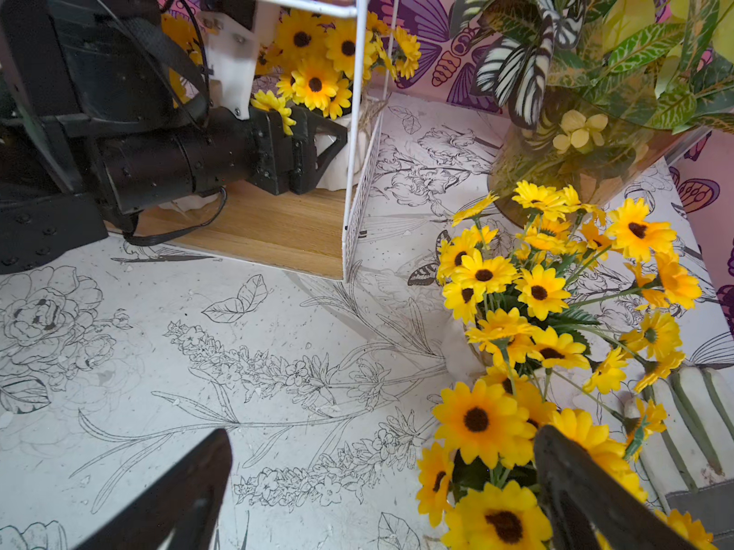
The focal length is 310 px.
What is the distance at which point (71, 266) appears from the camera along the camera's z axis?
338 millimetres

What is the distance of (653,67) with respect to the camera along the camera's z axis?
0.22 metres

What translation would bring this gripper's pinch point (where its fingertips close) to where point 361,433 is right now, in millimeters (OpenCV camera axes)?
(-10, 84, 187)

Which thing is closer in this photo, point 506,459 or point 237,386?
point 506,459

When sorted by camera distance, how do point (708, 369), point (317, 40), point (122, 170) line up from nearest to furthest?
1. point (122, 170)
2. point (317, 40)
3. point (708, 369)

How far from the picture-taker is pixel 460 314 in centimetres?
22.7

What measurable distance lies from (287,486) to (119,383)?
0.568 ft

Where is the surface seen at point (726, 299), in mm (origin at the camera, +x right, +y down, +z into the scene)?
(495, 31, 396)

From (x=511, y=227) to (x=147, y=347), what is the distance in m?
0.43

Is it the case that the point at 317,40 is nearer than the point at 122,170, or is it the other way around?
the point at 122,170

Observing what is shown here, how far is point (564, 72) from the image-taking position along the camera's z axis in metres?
0.22

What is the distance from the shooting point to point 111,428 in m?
0.27

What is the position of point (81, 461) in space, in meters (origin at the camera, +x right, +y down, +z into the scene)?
(-0.228, 0.139, 0.263)

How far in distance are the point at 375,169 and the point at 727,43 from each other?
0.34 meters

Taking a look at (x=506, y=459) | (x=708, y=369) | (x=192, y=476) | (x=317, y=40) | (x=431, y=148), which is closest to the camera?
(x=192, y=476)

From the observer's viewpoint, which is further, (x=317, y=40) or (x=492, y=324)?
(x=317, y=40)

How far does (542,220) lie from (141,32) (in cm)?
27.8

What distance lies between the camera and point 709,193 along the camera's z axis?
44.0 centimetres

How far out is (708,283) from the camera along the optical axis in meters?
0.38

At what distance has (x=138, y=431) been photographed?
27.4 centimetres

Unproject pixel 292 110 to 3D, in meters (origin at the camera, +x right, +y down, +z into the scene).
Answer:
(-0.061, -0.128, 0.259)

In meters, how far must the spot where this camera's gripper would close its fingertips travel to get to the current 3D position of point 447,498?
0.12

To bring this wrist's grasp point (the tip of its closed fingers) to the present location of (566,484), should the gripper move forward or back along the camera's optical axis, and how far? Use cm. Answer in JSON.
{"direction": "back", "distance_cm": 1.7}

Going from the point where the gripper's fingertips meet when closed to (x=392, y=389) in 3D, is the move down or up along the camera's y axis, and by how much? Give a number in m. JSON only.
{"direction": "down", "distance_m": 0.054}

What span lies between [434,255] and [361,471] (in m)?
0.23

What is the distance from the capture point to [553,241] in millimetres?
218

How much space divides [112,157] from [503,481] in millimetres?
271
